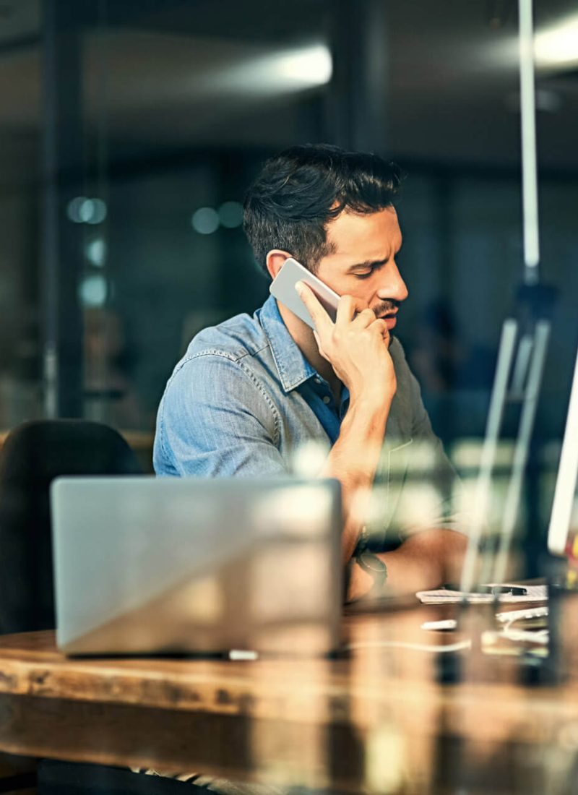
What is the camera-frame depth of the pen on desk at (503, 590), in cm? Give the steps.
Opposite edges: (480, 590), (527, 590)
Actual span parallel to the image plane ≈ 6.8 cm
Span in the image = 527 - 480 = 47 px
Focal length ≈ 2200 px
Depth = focal length · actual span / span in the image = 2200 · 6.8 / 47 = 318.3 cm
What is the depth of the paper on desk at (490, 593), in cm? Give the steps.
Opposite edges: (416, 597), (547, 593)
Actual span parallel to the image plane ≈ 18.6 cm
Span in the image = √((547 - 416)² + (597 - 593)²) = 131 px
Depth = focal length · actual span / span in the image = 2200 · 18.6 / 131 = 312.4 cm
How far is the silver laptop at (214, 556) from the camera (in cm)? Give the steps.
Opposite edges: (53, 567), (343, 564)
Actual span parallel to the image plane ≈ 34.2 cm
Span in the image = √((343 - 53)² + (567 - 564)²) = 290 px
Depth = focal length · actual span / span in the image = 2200 · 34.2 / 290 = 259.4 cm
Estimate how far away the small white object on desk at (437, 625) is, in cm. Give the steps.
Opposite edges: (421, 625), (457, 624)
Actual span parallel to the image plane ≈ 4.6 cm
Span in the image = √((457 - 421)² + (625 - 624)²) = 36 px
Depth = focal length · actual span / span in the image = 2200 · 4.6 / 36 = 281.1 cm
